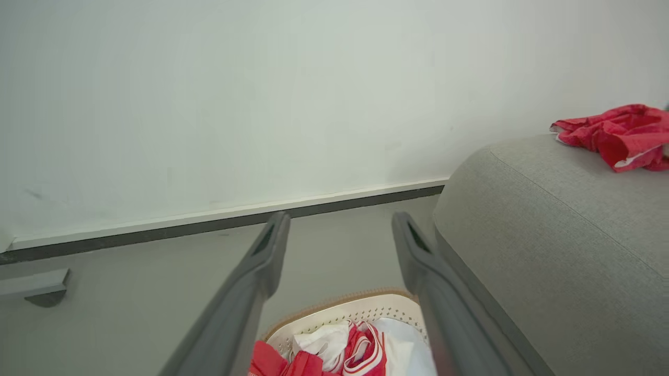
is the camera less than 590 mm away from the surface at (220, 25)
yes
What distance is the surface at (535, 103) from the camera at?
806 mm
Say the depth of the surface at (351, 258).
680 mm
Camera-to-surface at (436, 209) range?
648 mm
